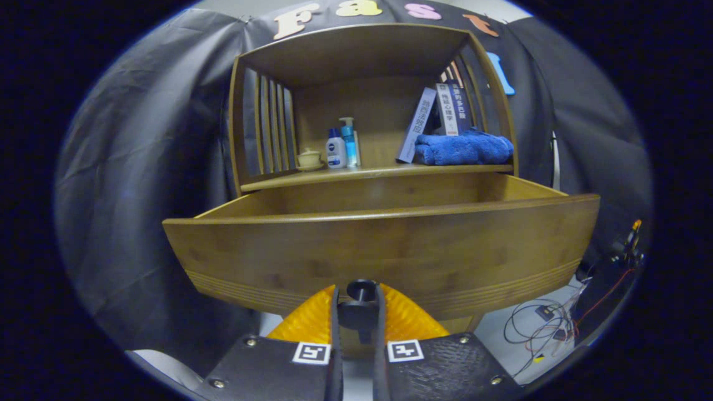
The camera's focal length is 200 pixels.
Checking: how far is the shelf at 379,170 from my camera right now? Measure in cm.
Approx. 32.6 cm.
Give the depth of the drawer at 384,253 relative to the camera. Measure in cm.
Approx. 13.5 cm.
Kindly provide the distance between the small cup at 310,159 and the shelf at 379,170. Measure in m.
Approx. 0.321 m.
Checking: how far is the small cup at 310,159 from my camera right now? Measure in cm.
Approx. 58.4 cm.
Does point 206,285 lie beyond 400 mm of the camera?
No.
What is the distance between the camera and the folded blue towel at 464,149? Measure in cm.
Approx. 29.5 cm.
